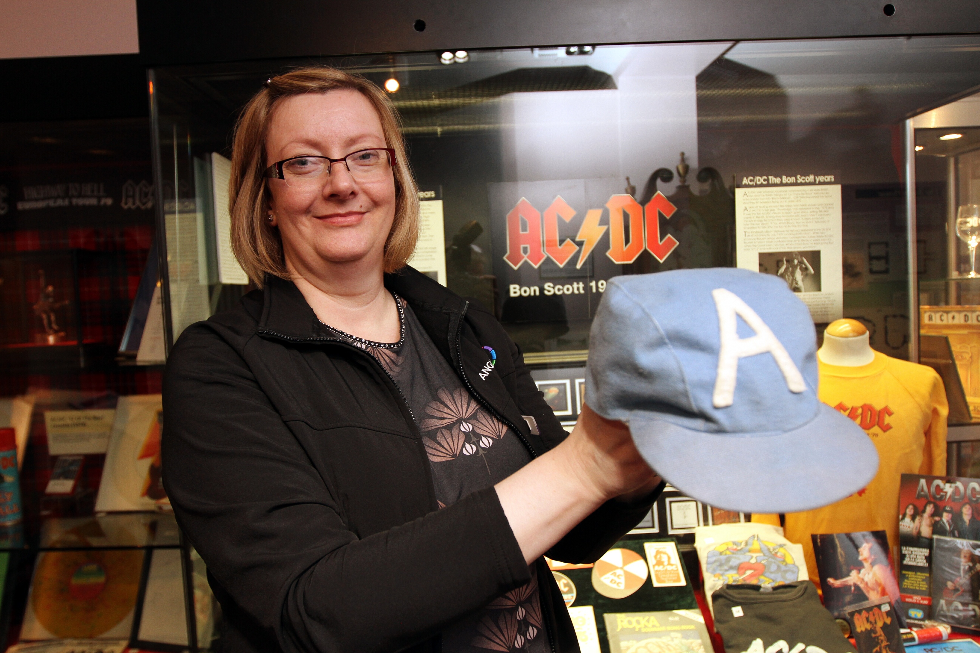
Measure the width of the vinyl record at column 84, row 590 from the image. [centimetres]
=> ~29.3 centimetres
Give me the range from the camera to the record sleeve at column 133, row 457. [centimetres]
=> ~206.6 centimetres
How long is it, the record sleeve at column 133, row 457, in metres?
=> ~0.301 metres
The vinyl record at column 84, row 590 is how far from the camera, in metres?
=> ~2.093 metres
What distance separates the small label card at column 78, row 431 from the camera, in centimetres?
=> ~213.9 centimetres
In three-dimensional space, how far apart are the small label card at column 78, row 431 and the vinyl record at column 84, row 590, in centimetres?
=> ~41.6 centimetres
